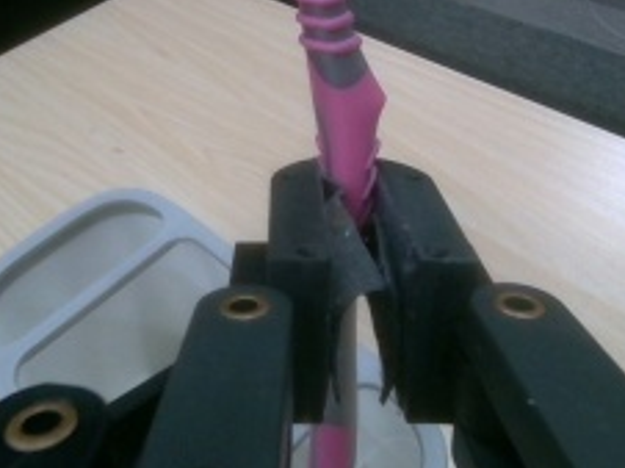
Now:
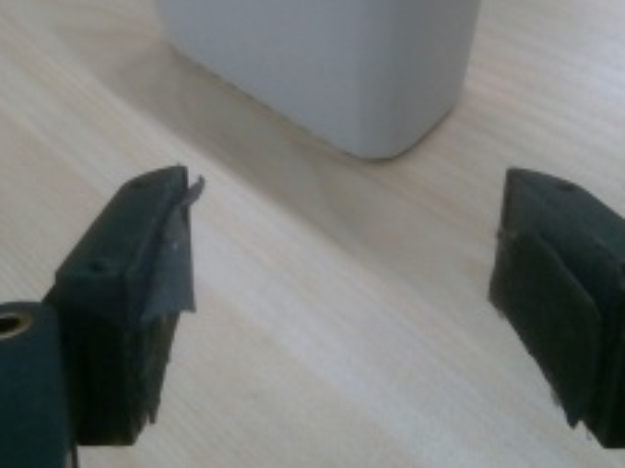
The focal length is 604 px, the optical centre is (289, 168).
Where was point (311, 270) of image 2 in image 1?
out of view
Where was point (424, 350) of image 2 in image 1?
out of view
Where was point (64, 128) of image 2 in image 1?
out of view
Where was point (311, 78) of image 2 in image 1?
out of view
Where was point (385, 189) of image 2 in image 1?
out of view
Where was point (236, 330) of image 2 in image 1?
out of view
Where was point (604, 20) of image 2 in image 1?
hidden
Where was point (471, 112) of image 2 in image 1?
out of view
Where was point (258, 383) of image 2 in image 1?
out of view
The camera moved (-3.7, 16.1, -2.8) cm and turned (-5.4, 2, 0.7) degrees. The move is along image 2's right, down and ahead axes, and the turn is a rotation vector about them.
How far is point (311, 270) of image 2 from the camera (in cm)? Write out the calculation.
Match in image 1: out of view, so can't triangulate
Depth ~ 21.8 cm
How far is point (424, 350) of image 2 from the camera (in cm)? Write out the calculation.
Match in image 1: out of view, so can't triangulate
Depth ~ 19.7 cm
